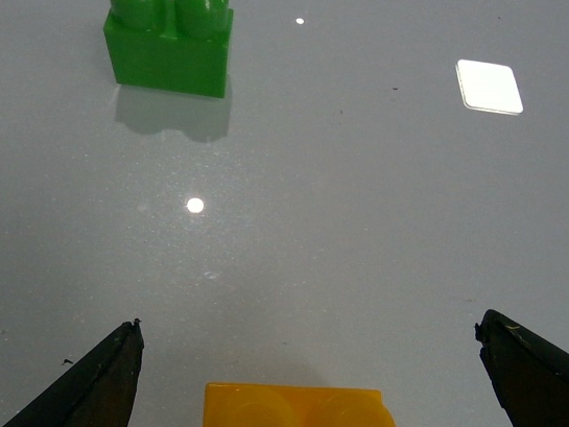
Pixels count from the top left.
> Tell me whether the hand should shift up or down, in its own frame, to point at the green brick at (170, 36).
Move the gripper up.
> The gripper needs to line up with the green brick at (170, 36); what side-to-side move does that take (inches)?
Just about 2.1 in left.
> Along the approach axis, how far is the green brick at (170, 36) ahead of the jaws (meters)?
Something like 0.149 m.
